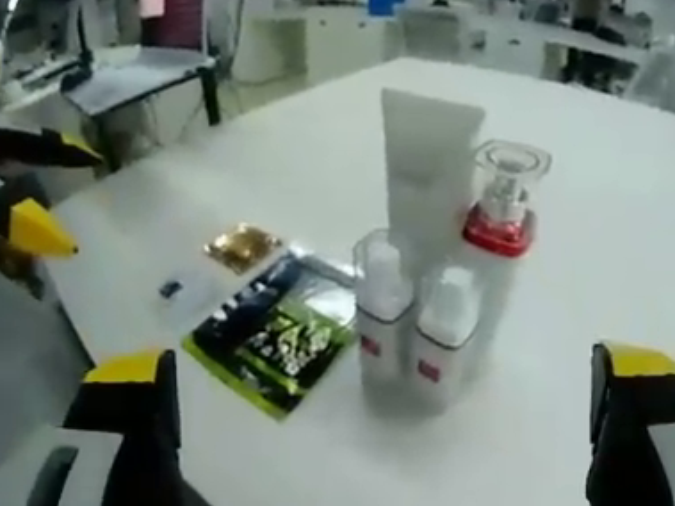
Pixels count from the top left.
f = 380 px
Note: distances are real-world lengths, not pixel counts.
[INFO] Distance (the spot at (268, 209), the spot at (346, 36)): 2.553 m
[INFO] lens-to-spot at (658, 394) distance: 0.061 m
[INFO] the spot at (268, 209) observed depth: 0.458 m
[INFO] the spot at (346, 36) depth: 2.485 m
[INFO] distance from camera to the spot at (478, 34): 1.977 m
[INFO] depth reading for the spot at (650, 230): 0.353 m
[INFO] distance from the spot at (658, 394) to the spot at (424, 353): 0.146 m
